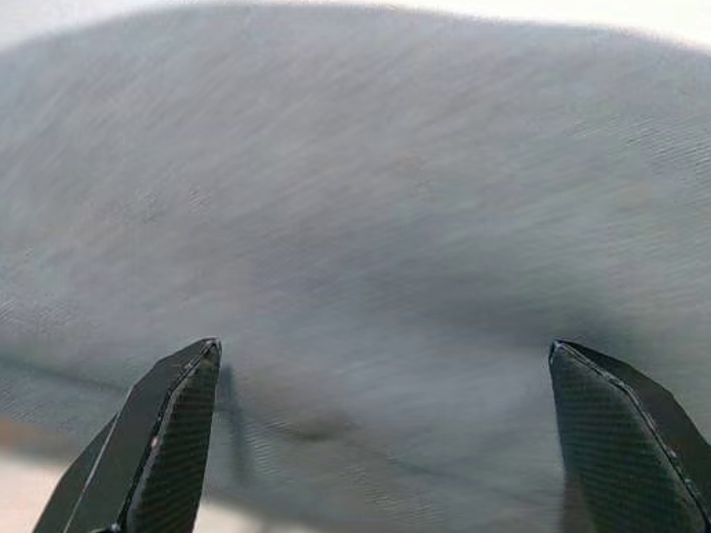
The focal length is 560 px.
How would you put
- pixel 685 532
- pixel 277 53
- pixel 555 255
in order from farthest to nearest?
pixel 277 53 → pixel 555 255 → pixel 685 532

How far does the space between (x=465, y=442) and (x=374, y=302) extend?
0.032m

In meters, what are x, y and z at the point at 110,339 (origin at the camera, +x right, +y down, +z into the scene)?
(-0.050, 0.015, 0.113)

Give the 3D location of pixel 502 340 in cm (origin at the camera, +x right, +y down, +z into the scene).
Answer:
(2.7, 1.4, 10.5)

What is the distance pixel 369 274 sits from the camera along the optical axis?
4.21 inches

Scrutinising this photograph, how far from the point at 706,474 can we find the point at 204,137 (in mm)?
105

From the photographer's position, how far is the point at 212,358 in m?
0.099

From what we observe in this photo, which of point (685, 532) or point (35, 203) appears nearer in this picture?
point (685, 532)

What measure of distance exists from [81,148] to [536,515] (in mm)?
119

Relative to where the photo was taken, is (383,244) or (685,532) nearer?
(685,532)

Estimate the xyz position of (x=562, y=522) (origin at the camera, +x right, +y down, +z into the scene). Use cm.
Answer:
(3.9, 4.8, 10.5)

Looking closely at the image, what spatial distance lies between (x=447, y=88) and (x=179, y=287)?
6.6cm

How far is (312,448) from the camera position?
0.366 feet

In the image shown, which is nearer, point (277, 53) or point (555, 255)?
point (555, 255)

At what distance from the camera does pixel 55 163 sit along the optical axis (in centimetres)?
12.0

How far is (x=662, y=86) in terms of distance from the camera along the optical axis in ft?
0.373

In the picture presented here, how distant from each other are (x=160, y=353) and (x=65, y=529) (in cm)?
4.8

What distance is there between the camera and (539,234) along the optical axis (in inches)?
4.01

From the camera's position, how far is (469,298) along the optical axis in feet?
0.340

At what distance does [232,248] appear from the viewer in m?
0.114

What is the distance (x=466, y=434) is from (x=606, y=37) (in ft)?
0.276

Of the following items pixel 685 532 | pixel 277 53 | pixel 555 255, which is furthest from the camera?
pixel 277 53

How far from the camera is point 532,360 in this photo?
10.3 centimetres
